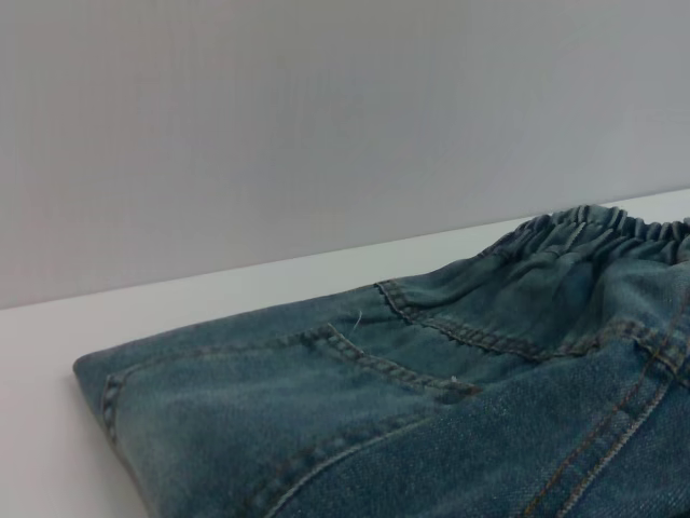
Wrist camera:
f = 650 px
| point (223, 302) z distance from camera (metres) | 0.358 |
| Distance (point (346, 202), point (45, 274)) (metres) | 0.177 |
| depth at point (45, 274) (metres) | 0.344 |
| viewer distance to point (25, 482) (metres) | 0.236 |
